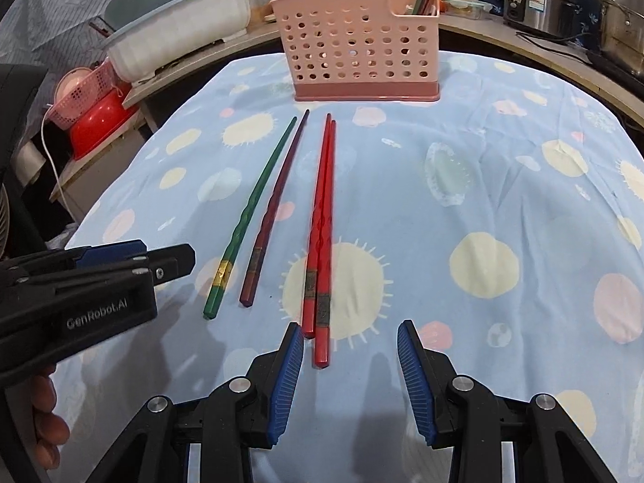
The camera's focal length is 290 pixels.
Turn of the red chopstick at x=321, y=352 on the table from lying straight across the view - 85 deg
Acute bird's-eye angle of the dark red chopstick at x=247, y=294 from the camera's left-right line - 72 deg
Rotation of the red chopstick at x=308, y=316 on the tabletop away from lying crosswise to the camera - 86 deg
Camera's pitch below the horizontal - 50 deg
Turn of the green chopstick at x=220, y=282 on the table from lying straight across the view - 65 deg
